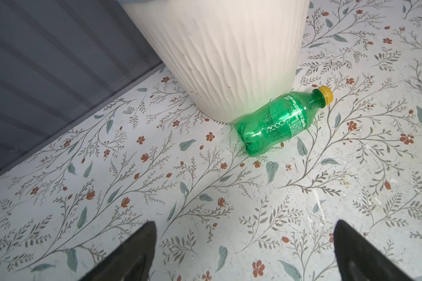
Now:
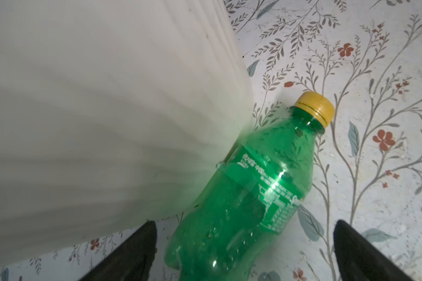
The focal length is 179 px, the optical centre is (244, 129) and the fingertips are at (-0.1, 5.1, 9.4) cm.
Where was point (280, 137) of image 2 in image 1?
[305, 97]
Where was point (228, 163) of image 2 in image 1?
[278, 98]
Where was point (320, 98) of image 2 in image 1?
[330, 91]
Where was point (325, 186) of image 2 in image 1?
[315, 135]
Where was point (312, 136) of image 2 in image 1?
[319, 105]
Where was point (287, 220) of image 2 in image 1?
[296, 129]
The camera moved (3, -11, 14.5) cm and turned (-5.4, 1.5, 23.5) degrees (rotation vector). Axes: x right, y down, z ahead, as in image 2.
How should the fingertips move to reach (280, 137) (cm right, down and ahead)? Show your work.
Same point in image 1: (305, 97)
Lens distortion: small
With the camera's turn undone = (305, 97) rotated by (5.4, -1.5, -23.5) degrees = (280, 59)
Disparity in y = 59 - 137 = -78 px
Pixels from centre = 59 - 129 = -70 px
Depth = (focal length * move down - pixels from centre * move ahead) / disparity = (179 * (-11) - (-70) * 14.5) / (-78) = (-1969 - (-1015)) / (-78) = -954 / (-78) = 12.2 cm
Right of the camera = (x - centre x) * depth / focal length = (280 - 244) * 12.2 / 179 = 2.5 cm
Down from the camera = (y - centre y) * depth / focal length = (137 - 129) * 12.2 / 179 = 0.5 cm
Offset = (right, down, depth) - fingertips = (2.5, 0.5, 12.2) - (-0.1, 5.1, 9.4) = (2.6, -4.6, 2.8) cm
Is that point where the fingertips would close? no
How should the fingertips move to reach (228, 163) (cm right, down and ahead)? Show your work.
Same point in image 1: (278, 98)
Lens distortion: small
With the camera's turn undone = (278, 98) rotated by (5.4, -1.5, -23.5) degrees = (255, 71)
Disparity in y = 71 - 163 = -92 px
Pixels from centre = 71 - 129 = -58 px
Depth = (focal length * move down - pixels from centre * move ahead) / disparity = (179 * (-11) - (-58) * 14.5) / (-92) = (-1969 - (-841)) / (-92) = -1128 / (-92) = 12.3 cm
Right of the camera = (x - centre x) * depth / focal length = (228 - 244) * 12.3 / 179 = -1.1 cm
Down from the camera = (y - centre y) * depth / focal length = (163 - 129) * 12.3 / 179 = 2.3 cm
Offset = (right, down, depth) - fingertips = (-1.1, 2.3, 12.3) - (-0.1, 5.1, 9.4) = (-1.0, -2.8, 2.9) cm
Is that point where the fingertips would close? no
